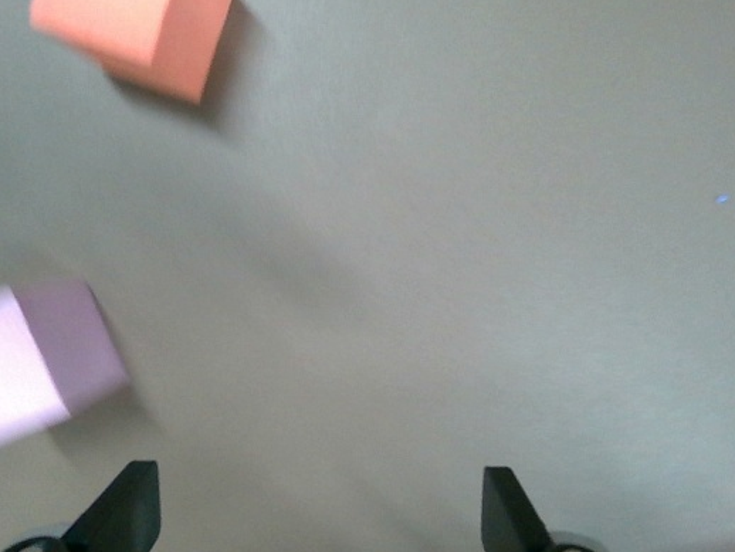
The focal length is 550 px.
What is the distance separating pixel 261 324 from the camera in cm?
30.2

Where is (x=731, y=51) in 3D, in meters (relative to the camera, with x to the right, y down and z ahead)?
(0.185, -0.114, 0.283)

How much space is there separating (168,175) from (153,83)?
0.05 m

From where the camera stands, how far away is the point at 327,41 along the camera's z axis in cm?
29.1

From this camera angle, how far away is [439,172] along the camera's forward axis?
0.29m

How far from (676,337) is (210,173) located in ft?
0.87

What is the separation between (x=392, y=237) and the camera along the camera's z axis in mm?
296

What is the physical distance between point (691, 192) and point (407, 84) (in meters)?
0.16

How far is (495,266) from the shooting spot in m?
0.29

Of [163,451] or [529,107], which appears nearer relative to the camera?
[529,107]

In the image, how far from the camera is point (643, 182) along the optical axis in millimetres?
289

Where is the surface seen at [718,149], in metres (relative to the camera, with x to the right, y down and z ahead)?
(0.181, -0.065, 0.286)

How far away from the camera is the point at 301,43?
29.2 centimetres

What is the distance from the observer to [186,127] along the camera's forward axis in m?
0.30

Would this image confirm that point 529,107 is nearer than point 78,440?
Yes

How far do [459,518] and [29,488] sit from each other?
25.1cm

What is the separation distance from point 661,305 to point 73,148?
330mm

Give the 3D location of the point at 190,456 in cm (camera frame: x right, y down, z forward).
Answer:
(-10.1, 10.3, 30.9)

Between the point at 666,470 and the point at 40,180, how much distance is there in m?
0.38

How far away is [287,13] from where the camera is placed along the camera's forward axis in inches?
11.48

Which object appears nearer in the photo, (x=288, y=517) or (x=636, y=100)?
(x=636, y=100)
